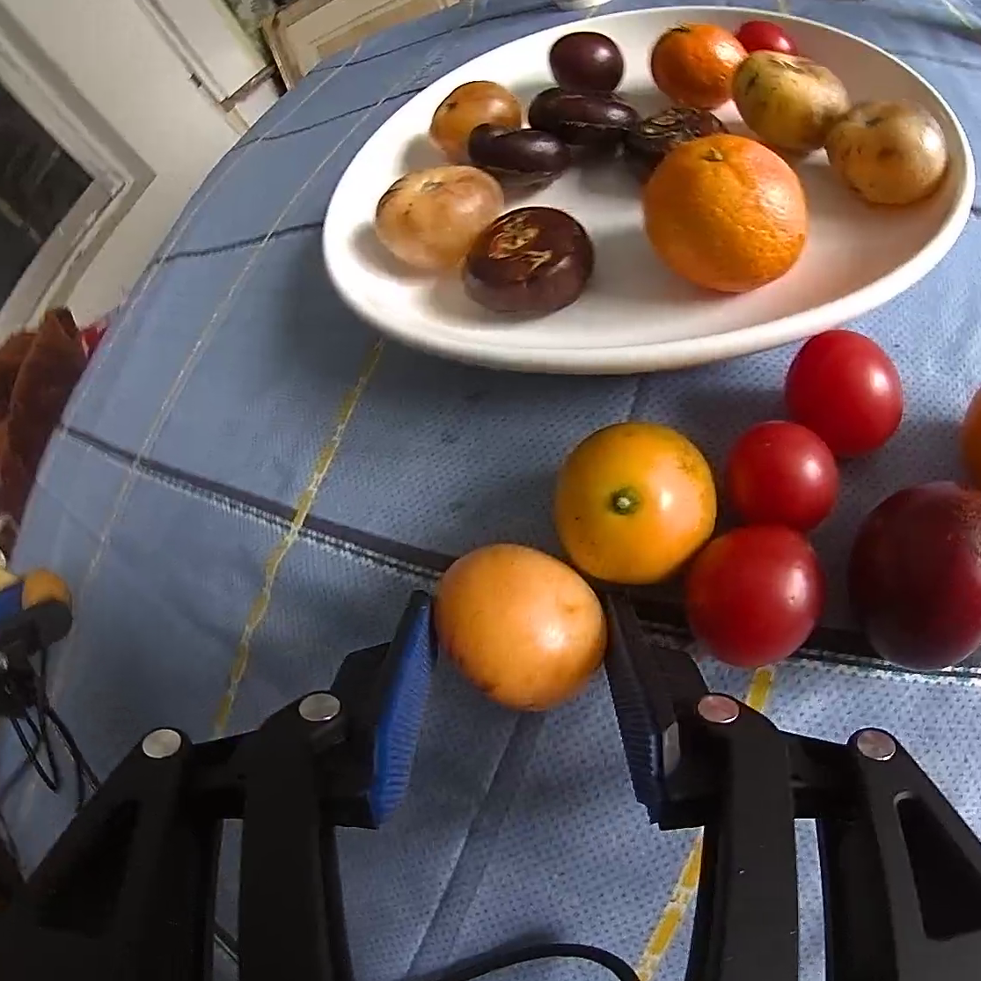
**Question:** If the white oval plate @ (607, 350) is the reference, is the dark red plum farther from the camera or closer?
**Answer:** Closer.

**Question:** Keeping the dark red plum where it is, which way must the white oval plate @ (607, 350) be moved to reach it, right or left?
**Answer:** Right.

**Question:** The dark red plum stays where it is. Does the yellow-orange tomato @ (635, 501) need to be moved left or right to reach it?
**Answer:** Right.

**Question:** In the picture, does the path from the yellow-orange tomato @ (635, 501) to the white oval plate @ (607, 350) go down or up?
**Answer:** Up.

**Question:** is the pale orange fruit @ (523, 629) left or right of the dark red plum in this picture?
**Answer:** Left.

